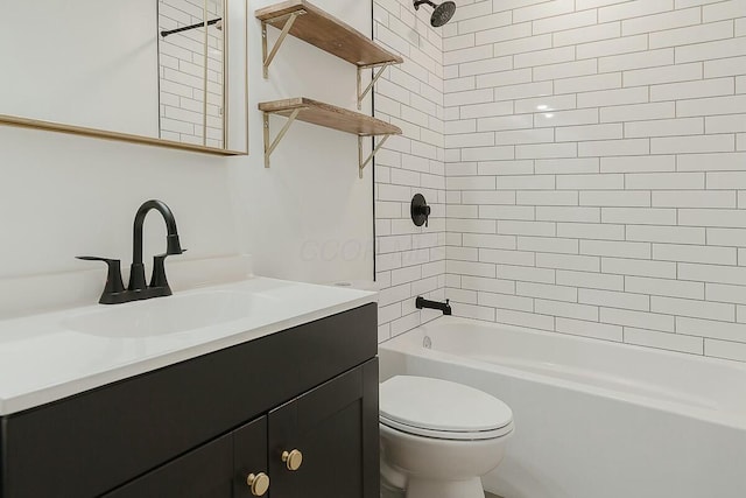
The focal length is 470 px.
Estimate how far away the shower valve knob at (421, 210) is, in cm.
255.3
